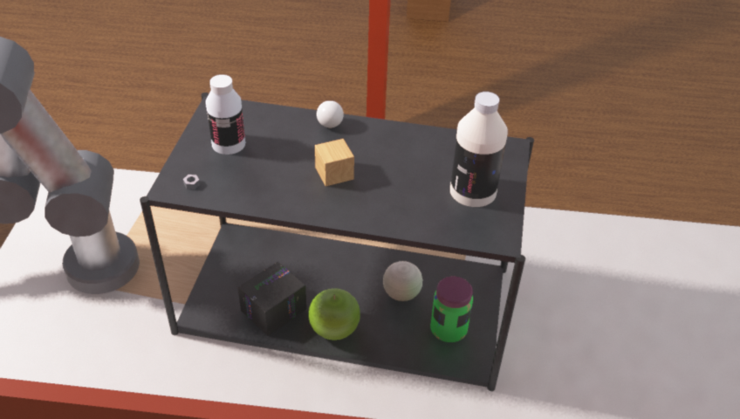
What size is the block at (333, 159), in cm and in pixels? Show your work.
Real size ≈ 5.8 cm
Opposite edges: (330, 142), (339, 182)
Size in the image = √((339 - 330)² + (182 - 142)²) = 41 px
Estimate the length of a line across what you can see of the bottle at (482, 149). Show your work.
Real size ≈ 6.4 cm
Opposite edges: (455, 145), (504, 153)
Size in the image = √((504 - 455)² + (153 - 145)²) = 50 px
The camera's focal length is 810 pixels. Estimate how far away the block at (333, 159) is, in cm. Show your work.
Distance from the camera = focal length × real size / size in the image = 810 × 5.8 / 41 = 114.6 cm
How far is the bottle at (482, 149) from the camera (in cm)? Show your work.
Distance from the camera = focal length × real size / size in the image = 810 × 6.4 / 50 = 103.7 cm
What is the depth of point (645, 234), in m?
1.514
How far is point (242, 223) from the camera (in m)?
1.507
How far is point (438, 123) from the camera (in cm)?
322.6
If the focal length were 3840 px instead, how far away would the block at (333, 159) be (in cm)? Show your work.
Distance from the camera = focal length × real size / size in the image = 3840 × 5.8 / 41 = 543.2 cm
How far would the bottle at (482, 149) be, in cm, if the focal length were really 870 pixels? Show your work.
Distance from the camera = focal length × real size / size in the image = 870 × 6.4 / 50 = 111.4 cm
